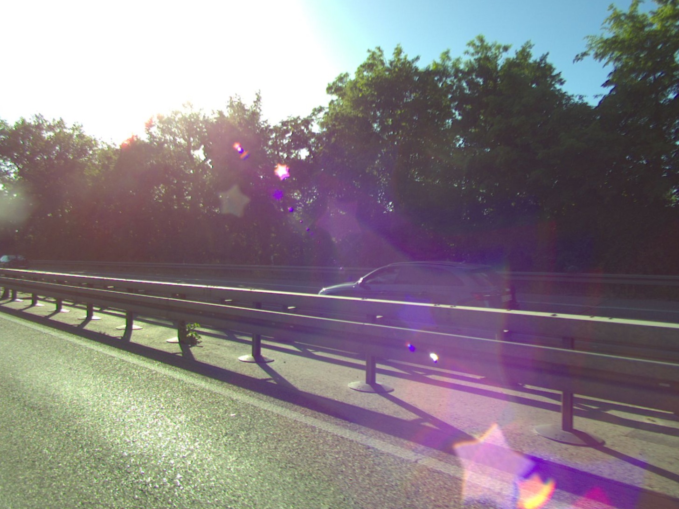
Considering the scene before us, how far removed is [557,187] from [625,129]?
3.29 metres

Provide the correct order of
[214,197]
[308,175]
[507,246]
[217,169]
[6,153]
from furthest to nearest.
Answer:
[6,153] → [214,197] → [217,169] → [308,175] → [507,246]

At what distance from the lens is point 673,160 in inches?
647

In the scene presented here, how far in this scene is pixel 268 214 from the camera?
107 ft

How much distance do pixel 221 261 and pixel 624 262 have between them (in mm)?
26397

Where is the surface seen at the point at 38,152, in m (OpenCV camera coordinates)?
(-36.37, -11.93, 54.55)

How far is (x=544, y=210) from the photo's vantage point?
2033 centimetres

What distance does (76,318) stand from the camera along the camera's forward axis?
11.0 meters

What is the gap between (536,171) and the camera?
59.7 feet

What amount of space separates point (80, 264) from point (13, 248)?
2786 cm

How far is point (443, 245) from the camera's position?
22658mm

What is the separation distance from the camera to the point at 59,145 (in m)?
56.6

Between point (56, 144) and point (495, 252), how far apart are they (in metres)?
56.2

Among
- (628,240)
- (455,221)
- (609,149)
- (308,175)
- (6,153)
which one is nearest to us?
(609,149)

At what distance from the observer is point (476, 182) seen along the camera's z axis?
2001 cm

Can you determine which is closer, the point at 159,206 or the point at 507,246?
the point at 507,246

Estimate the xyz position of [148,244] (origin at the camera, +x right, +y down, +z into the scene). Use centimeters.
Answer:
(-1718, -83, 4119)

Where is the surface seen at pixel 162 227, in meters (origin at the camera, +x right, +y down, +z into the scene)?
(-15.00, -2.25, 38.81)

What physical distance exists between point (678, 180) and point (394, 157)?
1247 centimetres

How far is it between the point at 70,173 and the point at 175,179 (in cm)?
2109

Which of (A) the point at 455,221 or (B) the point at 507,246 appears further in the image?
(A) the point at 455,221

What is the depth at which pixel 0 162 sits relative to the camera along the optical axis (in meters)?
58.1

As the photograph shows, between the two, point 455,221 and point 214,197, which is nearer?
point 455,221
